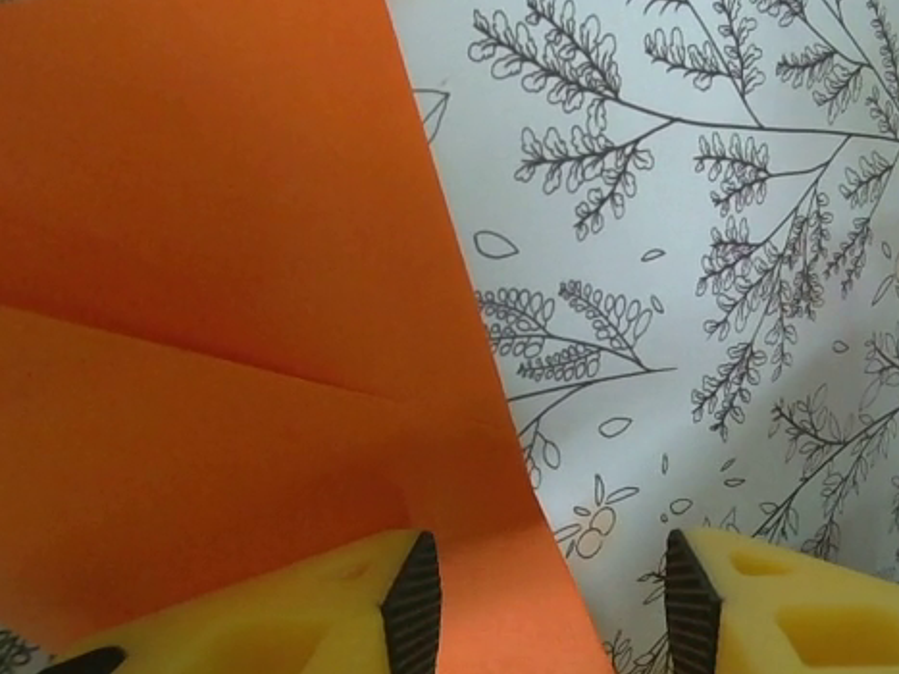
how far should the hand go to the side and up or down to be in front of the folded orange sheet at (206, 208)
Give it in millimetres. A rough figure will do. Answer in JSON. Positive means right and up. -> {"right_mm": -40, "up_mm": 42}
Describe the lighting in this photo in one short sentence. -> The lighting is uneven, with soft shadows across the left side and brighter areas on the right.
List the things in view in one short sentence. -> An orange sheet with a crease or fold, a white surface printed with dark leafy branches, and two yellow gripper fingers with dark ridged pads are in view.
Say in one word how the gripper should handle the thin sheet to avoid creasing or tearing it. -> Gently
